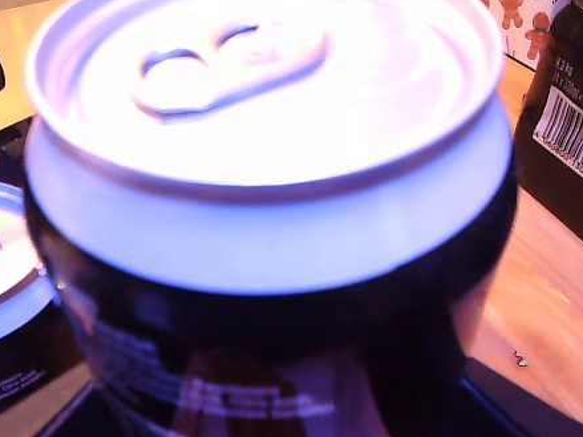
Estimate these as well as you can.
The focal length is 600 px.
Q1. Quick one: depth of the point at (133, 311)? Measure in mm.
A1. 59 millimetres

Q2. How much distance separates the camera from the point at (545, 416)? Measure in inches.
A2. 3.8 inches

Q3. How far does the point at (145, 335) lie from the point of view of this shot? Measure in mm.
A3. 61 millimetres

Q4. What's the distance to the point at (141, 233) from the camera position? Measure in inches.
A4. 2.2 inches

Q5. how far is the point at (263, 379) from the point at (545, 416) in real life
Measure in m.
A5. 0.057 metres

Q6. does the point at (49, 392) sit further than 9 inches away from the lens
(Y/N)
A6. N

